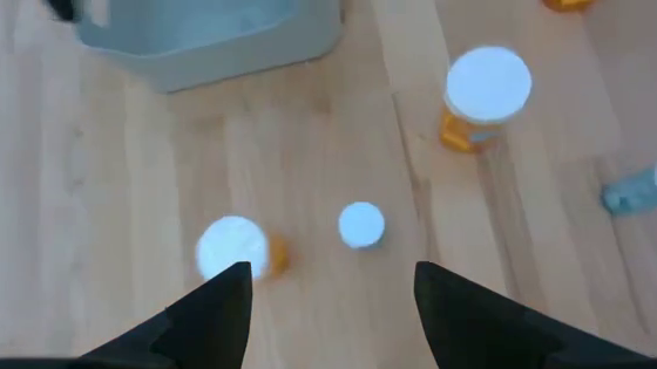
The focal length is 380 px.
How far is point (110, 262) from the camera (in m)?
0.323
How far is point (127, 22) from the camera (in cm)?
32.4
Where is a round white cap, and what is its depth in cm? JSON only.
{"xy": [489, 80], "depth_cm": 21.2}
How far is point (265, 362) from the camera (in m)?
0.279
